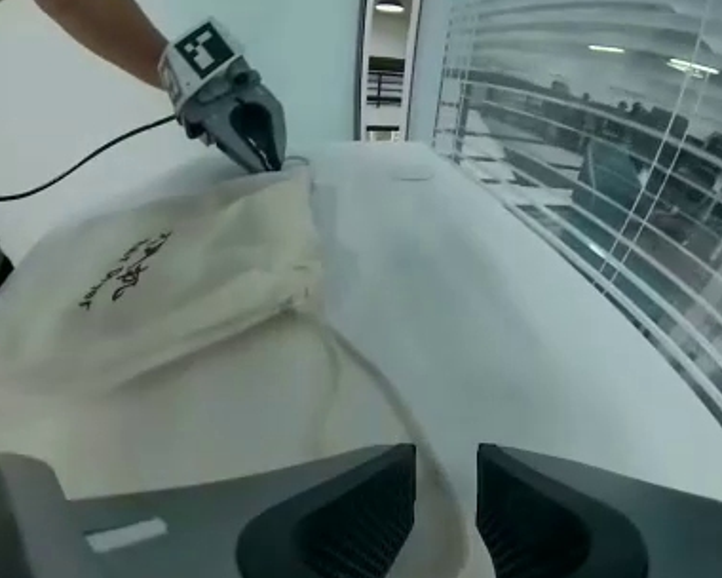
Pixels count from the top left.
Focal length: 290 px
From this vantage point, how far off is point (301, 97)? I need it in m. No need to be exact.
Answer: Its depth is about 1.36 m.
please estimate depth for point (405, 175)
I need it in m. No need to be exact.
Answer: Looks like 0.38 m.
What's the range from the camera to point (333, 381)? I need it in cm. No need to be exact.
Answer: Its depth is about 15 cm.
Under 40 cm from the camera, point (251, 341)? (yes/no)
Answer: yes
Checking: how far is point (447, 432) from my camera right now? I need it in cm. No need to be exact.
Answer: About 12 cm.
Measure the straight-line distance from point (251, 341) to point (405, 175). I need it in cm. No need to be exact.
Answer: Approximately 30 cm.
